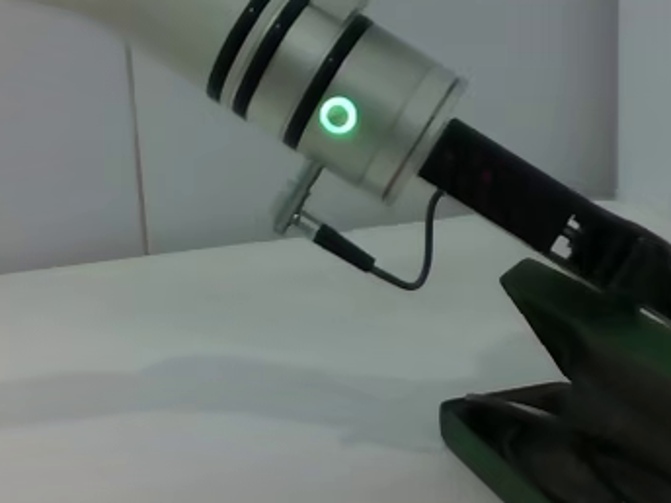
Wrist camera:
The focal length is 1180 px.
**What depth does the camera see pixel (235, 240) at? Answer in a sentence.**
Measured from the camera, pixel (235, 240) is 83.9 centimeters away.

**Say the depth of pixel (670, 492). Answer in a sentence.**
Relative to the camera, pixel (670, 492) sits at a depth of 41.9 centimeters.

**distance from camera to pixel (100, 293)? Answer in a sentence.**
The depth of pixel (100, 293) is 71.2 centimeters.

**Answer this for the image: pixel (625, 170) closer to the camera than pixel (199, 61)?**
nope

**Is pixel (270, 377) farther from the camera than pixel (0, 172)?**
nope

